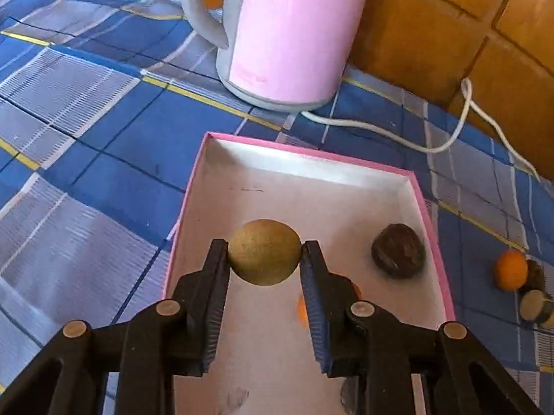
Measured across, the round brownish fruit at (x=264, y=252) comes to 1 in.
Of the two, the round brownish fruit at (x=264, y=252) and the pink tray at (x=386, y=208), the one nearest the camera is the round brownish fruit.
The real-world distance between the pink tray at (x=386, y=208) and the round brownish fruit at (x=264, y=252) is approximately 8 in.
